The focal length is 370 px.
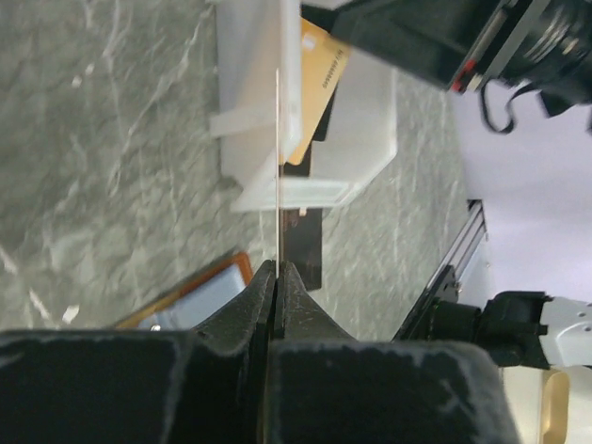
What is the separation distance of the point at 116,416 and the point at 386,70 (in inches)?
11.51

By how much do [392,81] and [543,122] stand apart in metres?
0.442

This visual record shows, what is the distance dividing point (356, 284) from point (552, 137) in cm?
44.1

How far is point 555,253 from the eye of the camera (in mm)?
670

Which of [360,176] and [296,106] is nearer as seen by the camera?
[296,106]

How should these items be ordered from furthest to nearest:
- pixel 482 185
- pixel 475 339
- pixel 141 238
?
pixel 482 185, pixel 475 339, pixel 141 238

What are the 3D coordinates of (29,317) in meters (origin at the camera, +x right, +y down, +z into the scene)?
(-0.130, 0.047, 0.178)

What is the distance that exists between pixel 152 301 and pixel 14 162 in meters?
0.103

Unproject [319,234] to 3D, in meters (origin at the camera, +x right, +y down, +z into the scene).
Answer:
(0.022, 0.012, 0.343)

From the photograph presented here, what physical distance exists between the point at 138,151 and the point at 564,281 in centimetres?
77.7

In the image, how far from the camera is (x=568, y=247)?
2.138 ft

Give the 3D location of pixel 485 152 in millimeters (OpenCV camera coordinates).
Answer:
(338, -124, 657)

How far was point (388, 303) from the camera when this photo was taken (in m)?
0.446

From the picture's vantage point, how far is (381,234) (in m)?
0.429

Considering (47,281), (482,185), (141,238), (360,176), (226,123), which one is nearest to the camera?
(47,281)

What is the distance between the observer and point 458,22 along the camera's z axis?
214 mm

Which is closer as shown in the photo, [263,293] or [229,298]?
[263,293]

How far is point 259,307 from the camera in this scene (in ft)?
0.309

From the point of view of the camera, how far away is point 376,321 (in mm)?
424

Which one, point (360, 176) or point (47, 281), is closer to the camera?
point (47, 281)

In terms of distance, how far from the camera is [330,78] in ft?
0.756

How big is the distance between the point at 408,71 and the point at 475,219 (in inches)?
20.91

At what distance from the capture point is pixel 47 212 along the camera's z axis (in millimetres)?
183
